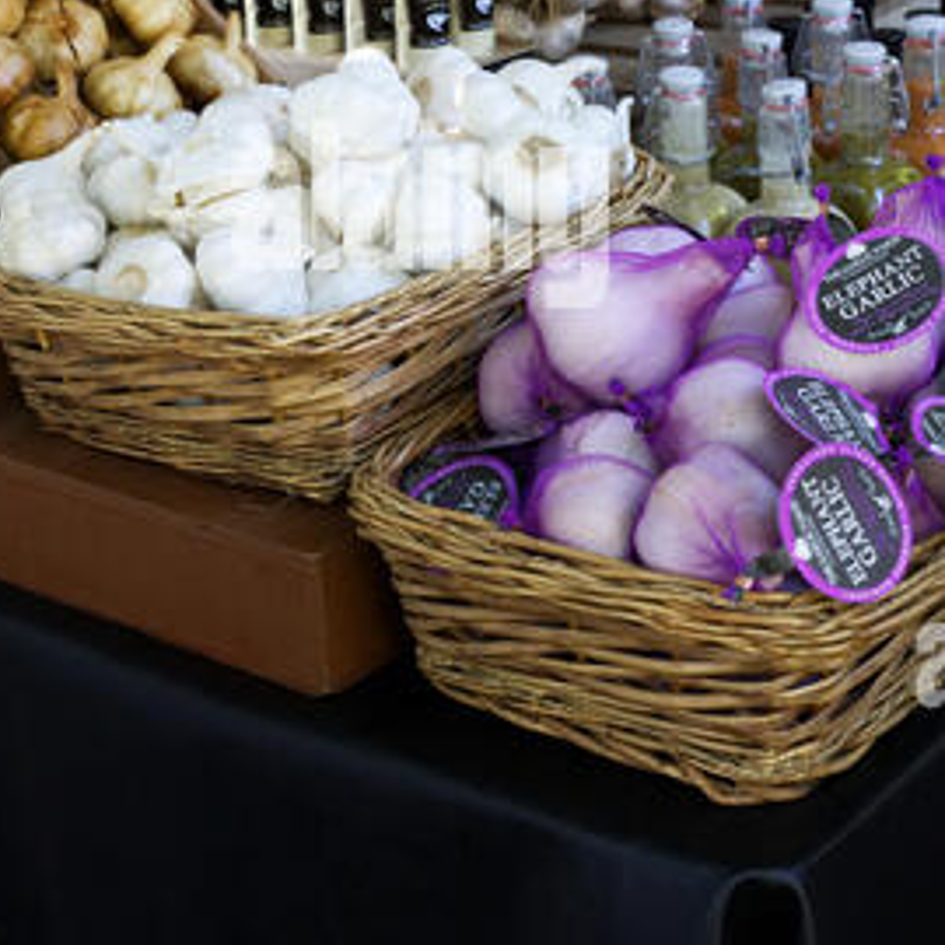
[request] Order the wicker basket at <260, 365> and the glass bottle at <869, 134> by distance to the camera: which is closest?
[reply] The wicker basket, I think.
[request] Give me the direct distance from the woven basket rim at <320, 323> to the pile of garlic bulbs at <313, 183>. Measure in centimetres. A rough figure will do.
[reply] Close to 15 cm.
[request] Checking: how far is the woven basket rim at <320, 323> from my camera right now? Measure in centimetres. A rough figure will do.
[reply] 178 cm or so.
